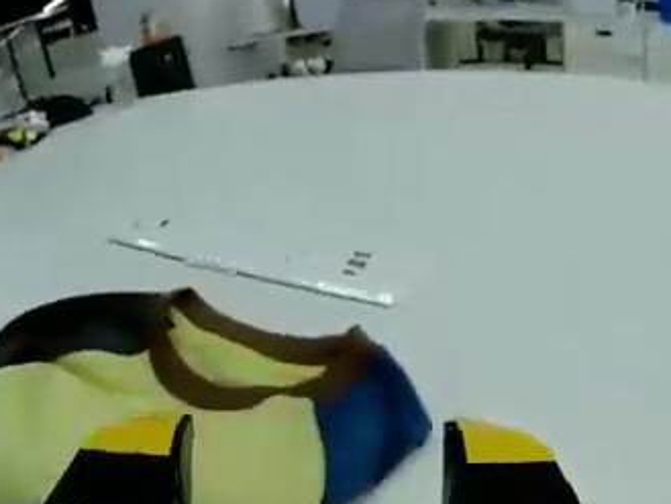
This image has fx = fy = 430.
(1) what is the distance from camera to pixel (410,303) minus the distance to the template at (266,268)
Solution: -5.3cm.
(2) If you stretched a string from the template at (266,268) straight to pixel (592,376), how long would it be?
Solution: 22.0cm.
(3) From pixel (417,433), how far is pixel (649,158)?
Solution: 37.4cm.
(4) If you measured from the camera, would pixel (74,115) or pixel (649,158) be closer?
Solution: Pixel (649,158).
